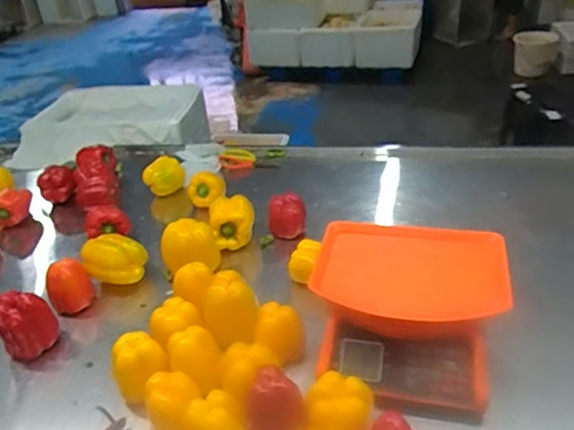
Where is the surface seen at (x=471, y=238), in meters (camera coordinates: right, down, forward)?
(0.291, 0.038, 0.819)

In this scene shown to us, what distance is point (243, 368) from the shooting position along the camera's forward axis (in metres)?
0.740

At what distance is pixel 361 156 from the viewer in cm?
126.9

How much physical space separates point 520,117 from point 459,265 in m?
1.507

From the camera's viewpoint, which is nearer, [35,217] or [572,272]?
[572,272]

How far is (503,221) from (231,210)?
21.31 inches

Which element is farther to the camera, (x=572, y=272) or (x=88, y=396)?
(x=572, y=272)

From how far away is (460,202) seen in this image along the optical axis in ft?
3.595

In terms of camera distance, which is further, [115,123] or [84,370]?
[115,123]

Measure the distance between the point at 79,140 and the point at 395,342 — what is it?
3.683 ft

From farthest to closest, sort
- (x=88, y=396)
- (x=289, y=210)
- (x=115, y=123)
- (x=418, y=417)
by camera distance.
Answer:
(x=115, y=123), (x=289, y=210), (x=88, y=396), (x=418, y=417)

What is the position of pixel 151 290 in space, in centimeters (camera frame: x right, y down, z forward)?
(-25.3, 14.1, 97.1)

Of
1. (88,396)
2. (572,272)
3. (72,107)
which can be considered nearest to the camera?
(88,396)

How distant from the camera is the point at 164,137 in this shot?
5.035ft

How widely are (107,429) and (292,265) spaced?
0.387 m

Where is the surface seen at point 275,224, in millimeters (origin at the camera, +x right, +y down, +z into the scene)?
(-23, 19, 1036)

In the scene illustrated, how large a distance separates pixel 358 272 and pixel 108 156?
0.848 metres

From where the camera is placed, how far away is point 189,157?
134.7cm

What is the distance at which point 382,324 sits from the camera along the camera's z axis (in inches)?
28.73

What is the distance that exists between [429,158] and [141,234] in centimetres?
67.8

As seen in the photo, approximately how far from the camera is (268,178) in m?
1.301

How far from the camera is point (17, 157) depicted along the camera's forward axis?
143.4 centimetres

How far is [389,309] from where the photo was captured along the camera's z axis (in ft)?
2.442
